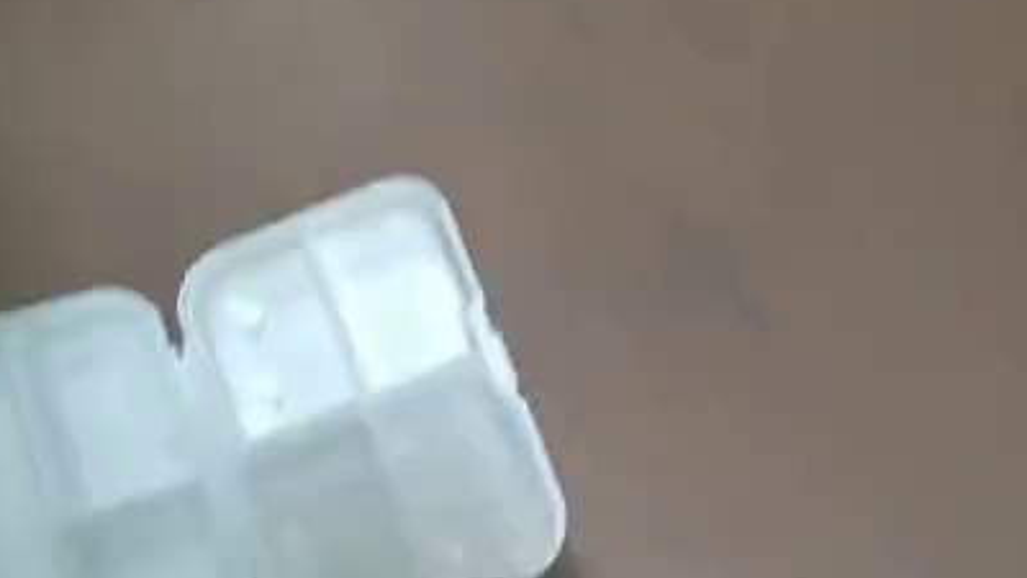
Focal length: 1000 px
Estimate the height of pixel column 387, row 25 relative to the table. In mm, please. It's 0mm up.
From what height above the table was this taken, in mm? The camera is at 259mm.
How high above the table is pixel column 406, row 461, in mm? It's 20mm up.
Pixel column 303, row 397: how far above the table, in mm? Its height is 15mm.
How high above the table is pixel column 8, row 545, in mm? Its height is 17mm.
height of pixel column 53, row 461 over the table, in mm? It's 16mm up.
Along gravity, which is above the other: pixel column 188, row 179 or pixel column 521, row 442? Pixel column 521, row 442 is higher.
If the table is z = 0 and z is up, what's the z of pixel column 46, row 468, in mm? Its height is 16mm.
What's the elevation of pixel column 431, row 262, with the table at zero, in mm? Its height is 20mm.
